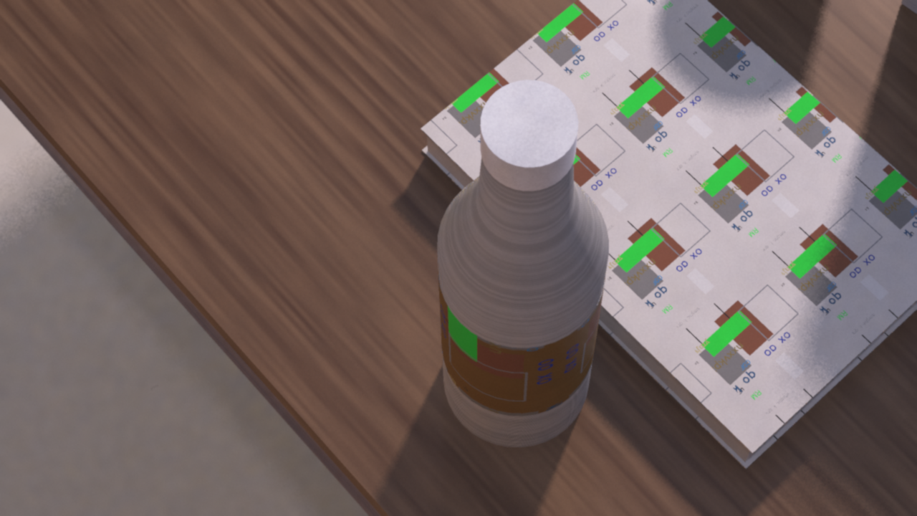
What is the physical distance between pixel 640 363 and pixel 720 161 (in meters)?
0.092

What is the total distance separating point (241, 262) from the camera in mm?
845

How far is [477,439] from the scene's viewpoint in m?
0.813

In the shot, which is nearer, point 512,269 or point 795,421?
point 512,269

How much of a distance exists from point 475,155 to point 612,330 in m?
0.093

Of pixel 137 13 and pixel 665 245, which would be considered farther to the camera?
pixel 137 13

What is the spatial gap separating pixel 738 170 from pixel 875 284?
74 mm

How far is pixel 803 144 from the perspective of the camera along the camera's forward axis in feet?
2.757

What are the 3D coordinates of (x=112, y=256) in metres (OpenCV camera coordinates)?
(-0.269, -0.001, 1.556)

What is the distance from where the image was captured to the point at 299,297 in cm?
83.8

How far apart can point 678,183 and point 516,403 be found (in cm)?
13.2

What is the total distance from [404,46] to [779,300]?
0.203m

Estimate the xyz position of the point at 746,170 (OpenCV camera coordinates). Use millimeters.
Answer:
(121, -36, 836)

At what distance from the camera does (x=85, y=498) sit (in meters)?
1.480

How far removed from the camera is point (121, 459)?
4.893ft

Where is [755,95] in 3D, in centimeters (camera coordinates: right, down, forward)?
(12.6, -6.9, 85.0)

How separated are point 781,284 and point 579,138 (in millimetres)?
105

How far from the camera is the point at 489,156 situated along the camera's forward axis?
2.010 feet

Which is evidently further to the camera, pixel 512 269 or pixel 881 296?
pixel 881 296

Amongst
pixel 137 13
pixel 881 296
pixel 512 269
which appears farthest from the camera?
pixel 137 13

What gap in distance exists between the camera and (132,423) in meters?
1.502

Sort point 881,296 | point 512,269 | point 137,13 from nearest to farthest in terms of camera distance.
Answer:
point 512,269 → point 881,296 → point 137,13

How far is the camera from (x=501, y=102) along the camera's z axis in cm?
61.4
